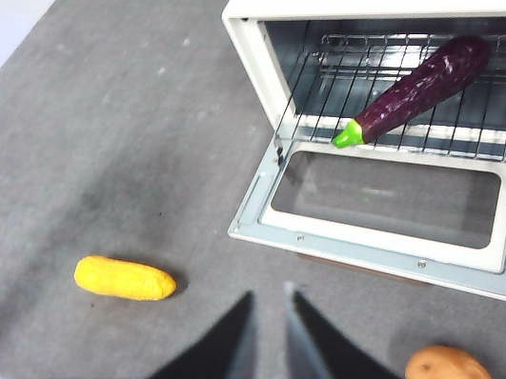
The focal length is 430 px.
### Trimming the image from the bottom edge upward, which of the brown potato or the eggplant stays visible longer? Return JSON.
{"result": "the eggplant"}

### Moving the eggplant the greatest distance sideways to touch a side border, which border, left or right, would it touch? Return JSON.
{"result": "left"}

